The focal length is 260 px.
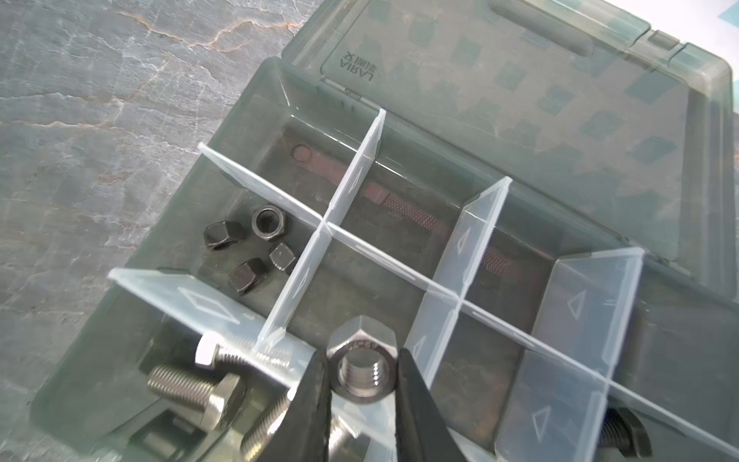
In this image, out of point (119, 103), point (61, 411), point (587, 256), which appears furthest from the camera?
point (119, 103)

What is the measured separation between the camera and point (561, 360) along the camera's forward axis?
12.3 centimetres

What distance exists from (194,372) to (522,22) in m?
0.341

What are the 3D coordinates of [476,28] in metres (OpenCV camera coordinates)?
(0.095, -0.151, 0.217)

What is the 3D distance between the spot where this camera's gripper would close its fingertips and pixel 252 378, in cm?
10.0

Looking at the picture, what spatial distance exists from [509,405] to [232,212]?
8.39 inches

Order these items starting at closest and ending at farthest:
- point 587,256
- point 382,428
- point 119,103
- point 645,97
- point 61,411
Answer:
point 382,428
point 61,411
point 587,256
point 119,103
point 645,97

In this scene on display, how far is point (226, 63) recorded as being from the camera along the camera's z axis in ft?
0.663

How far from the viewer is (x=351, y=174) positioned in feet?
0.422

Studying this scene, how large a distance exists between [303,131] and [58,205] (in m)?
0.172

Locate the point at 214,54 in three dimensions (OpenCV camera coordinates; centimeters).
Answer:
(-11.7, -12.3, 20.3)

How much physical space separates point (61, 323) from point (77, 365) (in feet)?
0.233

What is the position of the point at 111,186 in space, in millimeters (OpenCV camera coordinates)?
(-175, -22, 180)

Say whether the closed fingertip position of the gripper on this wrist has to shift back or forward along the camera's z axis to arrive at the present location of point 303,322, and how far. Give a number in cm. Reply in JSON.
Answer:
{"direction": "forward", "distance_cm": 7.1}

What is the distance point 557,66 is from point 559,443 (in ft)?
0.809

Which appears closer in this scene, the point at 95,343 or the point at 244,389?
the point at 95,343

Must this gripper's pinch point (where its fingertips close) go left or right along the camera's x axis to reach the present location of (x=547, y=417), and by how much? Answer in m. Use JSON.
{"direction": "right", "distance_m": 0.096}

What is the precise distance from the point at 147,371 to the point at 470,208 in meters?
0.221

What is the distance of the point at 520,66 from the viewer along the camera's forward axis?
212 mm

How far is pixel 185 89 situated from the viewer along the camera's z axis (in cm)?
19.7

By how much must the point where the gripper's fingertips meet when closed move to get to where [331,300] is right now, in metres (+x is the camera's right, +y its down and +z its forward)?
(-0.019, -0.002, 0.075)

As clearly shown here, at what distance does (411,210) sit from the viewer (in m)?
0.182

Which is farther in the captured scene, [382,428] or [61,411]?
[61,411]

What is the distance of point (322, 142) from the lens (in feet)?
0.617

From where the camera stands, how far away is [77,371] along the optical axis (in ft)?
0.396

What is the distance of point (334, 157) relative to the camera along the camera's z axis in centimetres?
18.7

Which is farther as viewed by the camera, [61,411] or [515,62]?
[515,62]
